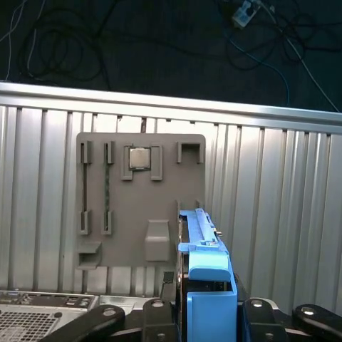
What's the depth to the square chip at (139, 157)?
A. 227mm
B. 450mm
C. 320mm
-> B
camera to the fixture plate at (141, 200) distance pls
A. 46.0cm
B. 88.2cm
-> A
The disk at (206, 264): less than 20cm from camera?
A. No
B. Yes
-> B
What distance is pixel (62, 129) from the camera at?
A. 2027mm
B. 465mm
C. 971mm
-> B
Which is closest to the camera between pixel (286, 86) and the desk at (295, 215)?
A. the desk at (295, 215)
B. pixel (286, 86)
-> A
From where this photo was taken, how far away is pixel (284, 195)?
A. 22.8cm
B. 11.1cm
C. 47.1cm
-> C
